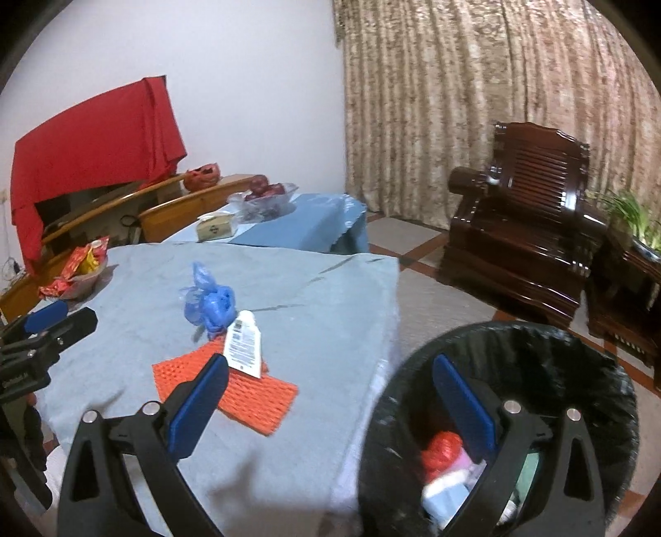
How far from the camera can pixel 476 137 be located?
1461 millimetres

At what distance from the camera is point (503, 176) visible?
1.267 m

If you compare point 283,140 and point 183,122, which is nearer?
point 183,122

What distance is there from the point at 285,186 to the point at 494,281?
3.437 feet

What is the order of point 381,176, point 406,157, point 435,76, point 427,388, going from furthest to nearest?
point 381,176
point 406,157
point 435,76
point 427,388

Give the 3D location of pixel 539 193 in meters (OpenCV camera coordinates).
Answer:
(1.307, -0.549, 1.116)

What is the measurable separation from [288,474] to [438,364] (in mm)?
174

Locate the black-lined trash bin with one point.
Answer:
(578, 372)

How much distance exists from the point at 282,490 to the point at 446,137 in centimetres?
225.2

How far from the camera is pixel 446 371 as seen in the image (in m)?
0.095

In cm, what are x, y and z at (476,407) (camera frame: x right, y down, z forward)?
(5.0, 4.3, 6.8)

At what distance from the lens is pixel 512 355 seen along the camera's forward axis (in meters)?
0.276

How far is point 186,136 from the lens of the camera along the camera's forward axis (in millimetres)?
1383

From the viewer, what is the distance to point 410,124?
1.828 meters

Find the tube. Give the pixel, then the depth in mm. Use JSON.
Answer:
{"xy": [244, 345], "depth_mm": 298}

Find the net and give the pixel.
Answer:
(231,393)

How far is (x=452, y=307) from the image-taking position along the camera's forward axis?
45.10 inches

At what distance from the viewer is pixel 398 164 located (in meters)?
2.097

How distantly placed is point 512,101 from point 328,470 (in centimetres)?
208.3

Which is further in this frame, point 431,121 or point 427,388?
point 431,121

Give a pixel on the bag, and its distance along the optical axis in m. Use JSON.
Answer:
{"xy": [211, 306], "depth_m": 0.322}
